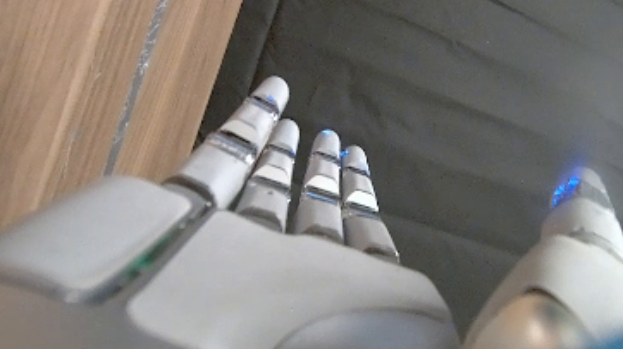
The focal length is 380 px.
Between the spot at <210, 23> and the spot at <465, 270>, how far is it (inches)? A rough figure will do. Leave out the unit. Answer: 21
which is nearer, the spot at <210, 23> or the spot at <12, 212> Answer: spot at <12, 212>
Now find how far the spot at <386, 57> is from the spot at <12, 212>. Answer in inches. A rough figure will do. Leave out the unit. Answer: 19
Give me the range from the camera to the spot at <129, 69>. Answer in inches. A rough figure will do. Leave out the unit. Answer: 13
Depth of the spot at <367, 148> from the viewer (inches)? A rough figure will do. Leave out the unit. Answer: 24
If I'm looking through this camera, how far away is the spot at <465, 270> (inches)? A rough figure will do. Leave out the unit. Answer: 25
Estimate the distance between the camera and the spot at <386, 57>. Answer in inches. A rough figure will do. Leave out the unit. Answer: 23
